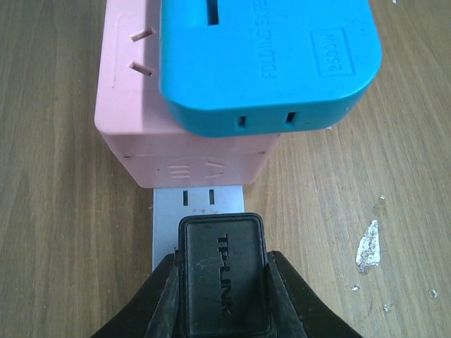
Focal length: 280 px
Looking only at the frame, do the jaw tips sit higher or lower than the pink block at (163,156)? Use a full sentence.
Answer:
In the frame, the jaw tips appear lower than the pink block at (163,156).
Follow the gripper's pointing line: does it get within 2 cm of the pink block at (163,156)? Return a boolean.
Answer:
false
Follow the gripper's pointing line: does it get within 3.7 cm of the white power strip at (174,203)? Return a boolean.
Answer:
true
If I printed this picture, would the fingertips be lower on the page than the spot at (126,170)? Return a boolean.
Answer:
True.
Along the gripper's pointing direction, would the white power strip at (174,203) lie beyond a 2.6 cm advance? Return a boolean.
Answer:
true
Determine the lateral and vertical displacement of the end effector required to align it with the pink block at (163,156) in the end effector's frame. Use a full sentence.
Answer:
Aligning the claw with the pink block at (163,156) in the gripper's own frame takes 0.8 in to the left and 1.4 in up.
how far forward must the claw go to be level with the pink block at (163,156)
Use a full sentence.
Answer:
Moving straight along its axis, the tool tip reaches the level of the pink block at (163,156) after 0.6 in.
